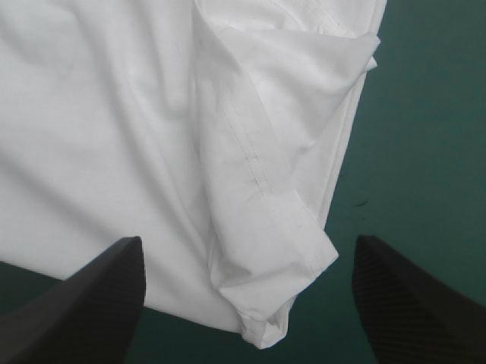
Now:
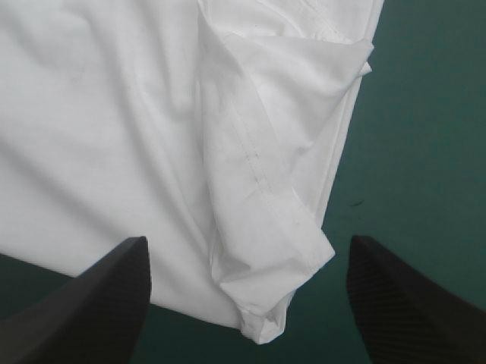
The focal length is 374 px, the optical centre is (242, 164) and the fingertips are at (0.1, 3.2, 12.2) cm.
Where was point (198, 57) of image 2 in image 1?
[193, 53]
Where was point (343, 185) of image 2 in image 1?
[347, 184]
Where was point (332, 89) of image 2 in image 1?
[335, 86]
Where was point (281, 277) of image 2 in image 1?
[283, 281]
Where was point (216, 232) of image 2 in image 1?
[215, 237]
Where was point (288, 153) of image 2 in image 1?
[289, 153]
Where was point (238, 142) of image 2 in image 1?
[237, 143]
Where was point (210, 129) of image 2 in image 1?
[207, 129]
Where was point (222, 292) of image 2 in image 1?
[222, 297]
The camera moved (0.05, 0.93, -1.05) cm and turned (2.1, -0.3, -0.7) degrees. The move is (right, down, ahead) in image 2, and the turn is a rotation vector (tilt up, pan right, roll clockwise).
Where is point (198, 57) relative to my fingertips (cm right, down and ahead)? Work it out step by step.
Same point in image 1: (193, 53)
Lens distortion: small
Without the rotation = (193, 53) rotated by (-2.1, 0.3, 0.7) degrees = (197, 67)
Disparity in y = 67 − 57 = 10 px
Pixels from centre = 67 − 164 = -97 px
Depth = (focal length × move down − pixels from centre × move ahead) ÷ disparity = (374 × 0.93 − (-97) × (-1.05)) ÷ 10 = (347.82 − 101.85) ÷ 10 = 245.97 ÷ 10 = 24.6 cm
Right of the camera = (x − centre x) × depth ÷ focal length = (198 − 242) × 24.6 ÷ 374 = -2.9 cm
Down from the camera = (y − centre y) × depth ÷ focal length = (57 − 164) × 24.6 ÷ 374 = -7.0 cm
Offset = (right, down, depth) − fingertips = (-2.9, -7.0, 24.6) − (0.1, 3.2, 12.2) = (-3.0, -10.2, 12.4) cm
If I closed now, would that point be between the fingertips? no
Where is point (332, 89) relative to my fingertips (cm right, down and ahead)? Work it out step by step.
Same point in image 1: (335, 86)
Lens distortion: small
Without the rotation = (335, 86) rotated by (-2.1, 0.3, 0.7) degrees = (337, 101)
Disparity in y = 101 − 89 = 12 px
Pixels from centre = 101 − 164 = -63 px
Depth = (focal length × move down − pixels from centre × move ahead) ÷ disparity = (374 × 0.93 − (-63) × (-1.05)) ÷ 12 = (347.82 − 66.15) ÷ 12 = 281.67 ÷ 12 = 23.5 cm
Right of the camera = (x − centre x) × depth ÷ focal length = (332 − 242) × 23.5 ÷ 374 = 5.7 cm
Down from the camera = (y − centre y) × depth ÷ focal length = (89 − 164) × 23.5 ÷ 374 = -4.7 cm
Offset = (right, down, depth) − fingertips = (5.7, -4.7, 23.5) − (0.1, 3.2, 12.2) = (5.6, -7.9, 11.3) cm
If I closed now, would that point be between the fingertips? no
